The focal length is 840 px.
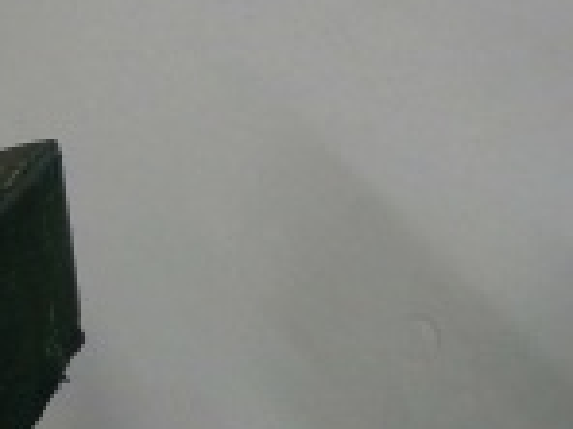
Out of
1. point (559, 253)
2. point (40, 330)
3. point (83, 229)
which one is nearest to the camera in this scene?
point (40, 330)

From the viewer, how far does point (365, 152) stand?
0.487ft

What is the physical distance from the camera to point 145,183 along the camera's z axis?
0.158m

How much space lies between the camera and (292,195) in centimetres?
14.9

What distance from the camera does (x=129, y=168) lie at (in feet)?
0.526

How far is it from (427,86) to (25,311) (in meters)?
0.087

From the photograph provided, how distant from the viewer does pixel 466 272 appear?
13.4 centimetres

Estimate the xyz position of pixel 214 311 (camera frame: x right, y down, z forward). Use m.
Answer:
(-0.012, 0.016, 0.143)

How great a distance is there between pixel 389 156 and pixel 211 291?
0.039 metres

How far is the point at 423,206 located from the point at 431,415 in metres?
0.035

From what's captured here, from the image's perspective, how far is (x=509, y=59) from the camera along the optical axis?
0.487 feet

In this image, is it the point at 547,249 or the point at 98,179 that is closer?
the point at 547,249

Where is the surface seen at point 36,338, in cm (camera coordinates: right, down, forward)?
(-2.7, 1.4, 9.5)

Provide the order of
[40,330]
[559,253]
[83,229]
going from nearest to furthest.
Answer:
1. [40,330]
2. [559,253]
3. [83,229]

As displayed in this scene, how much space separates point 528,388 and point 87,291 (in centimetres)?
7.7

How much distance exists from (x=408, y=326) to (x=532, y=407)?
2.3 cm

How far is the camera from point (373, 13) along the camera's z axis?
0.161m

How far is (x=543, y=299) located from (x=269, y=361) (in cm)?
4.5

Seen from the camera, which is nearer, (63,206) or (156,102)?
(63,206)

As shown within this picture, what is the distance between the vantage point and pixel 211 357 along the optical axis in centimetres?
14.0

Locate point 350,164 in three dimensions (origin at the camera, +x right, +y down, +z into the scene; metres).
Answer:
(0.012, -0.009, 0.148)

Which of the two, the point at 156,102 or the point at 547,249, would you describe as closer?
the point at 547,249

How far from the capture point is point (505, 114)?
5.68 inches
